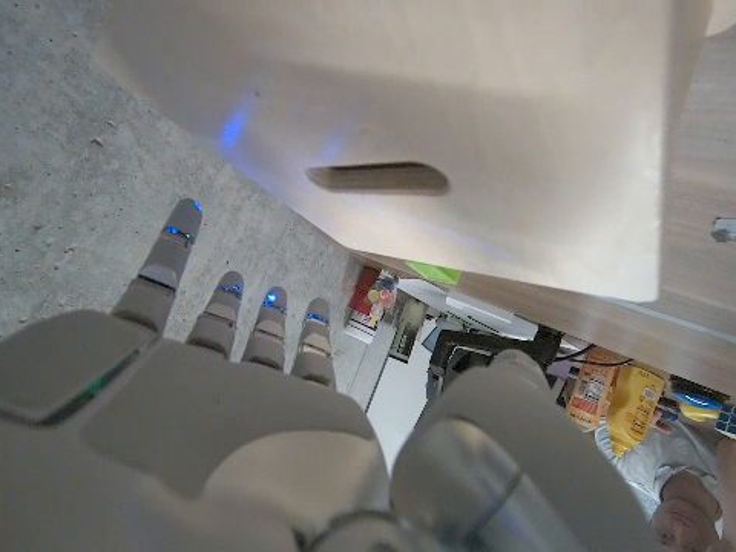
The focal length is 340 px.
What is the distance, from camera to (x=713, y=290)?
0.349 metres

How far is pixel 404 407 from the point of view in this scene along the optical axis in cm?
233.5

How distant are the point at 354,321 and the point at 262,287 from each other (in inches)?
24.21

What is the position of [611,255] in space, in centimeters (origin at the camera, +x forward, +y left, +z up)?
(10.7, -6.8, 0.5)

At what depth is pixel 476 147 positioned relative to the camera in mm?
84

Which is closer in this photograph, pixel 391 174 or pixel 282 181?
pixel 391 174

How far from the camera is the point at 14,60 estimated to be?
0.228 metres

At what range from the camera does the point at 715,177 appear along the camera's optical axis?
0.233 metres

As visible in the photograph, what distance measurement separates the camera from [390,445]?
2.292 m

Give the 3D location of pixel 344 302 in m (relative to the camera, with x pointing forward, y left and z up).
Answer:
(1.124, 0.085, -0.083)

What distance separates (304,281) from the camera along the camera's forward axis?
0.790 m

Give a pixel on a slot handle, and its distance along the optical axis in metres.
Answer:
(376, 178), 0.124 metres

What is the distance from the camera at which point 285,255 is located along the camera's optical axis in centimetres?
67.5

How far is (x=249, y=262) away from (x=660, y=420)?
128.0 centimetres

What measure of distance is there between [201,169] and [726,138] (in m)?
0.457

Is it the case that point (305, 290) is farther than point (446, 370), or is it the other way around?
point (446, 370)

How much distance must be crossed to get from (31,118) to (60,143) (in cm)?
2.5

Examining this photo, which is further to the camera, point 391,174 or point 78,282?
point 78,282
